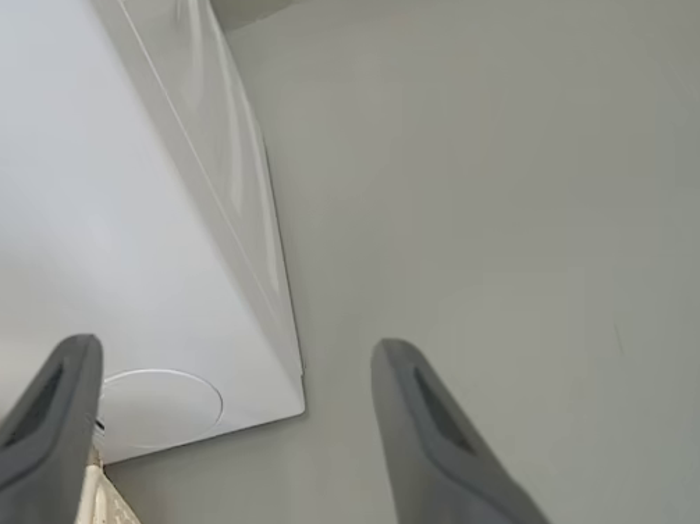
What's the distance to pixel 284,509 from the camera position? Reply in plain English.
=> Somewhere near 499 millimetres.
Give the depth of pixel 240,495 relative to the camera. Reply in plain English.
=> The depth is 513 millimetres.
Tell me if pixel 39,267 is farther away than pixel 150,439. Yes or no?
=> No
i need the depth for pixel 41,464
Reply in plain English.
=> I'd say 72 millimetres.
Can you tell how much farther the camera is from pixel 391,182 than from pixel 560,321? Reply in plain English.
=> 154 millimetres farther.
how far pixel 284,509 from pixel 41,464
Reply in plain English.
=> The distance is about 454 millimetres.
